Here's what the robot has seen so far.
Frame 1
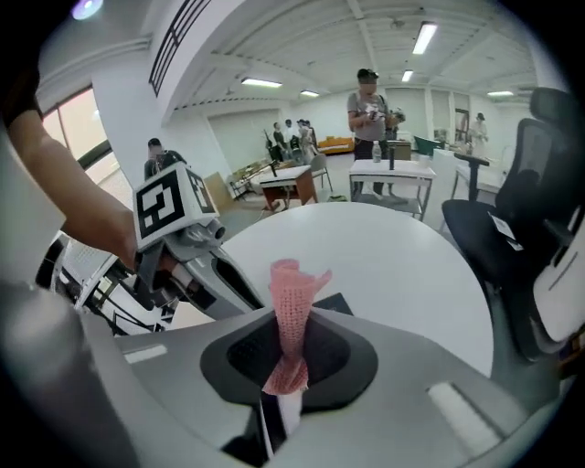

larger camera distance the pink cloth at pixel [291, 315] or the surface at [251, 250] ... surface at [251, 250]
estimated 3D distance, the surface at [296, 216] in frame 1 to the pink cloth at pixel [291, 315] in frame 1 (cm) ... 29
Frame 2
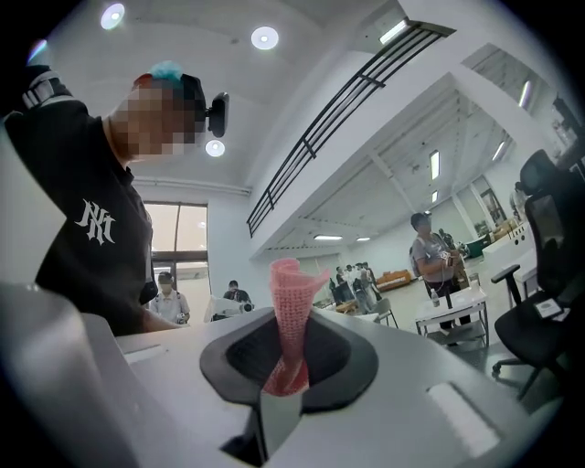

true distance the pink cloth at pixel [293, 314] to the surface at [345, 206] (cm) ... 343
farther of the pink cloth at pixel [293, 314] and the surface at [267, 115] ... surface at [267, 115]
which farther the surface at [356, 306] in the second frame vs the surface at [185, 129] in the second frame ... surface at [356, 306] in the second frame
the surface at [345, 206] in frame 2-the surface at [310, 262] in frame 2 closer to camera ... surface at [345, 206] in frame 2
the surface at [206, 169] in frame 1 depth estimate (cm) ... 297
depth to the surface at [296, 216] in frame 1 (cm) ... 35
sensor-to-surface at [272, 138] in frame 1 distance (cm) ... 427
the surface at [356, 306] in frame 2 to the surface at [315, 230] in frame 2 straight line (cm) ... 287
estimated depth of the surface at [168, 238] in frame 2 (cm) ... 311
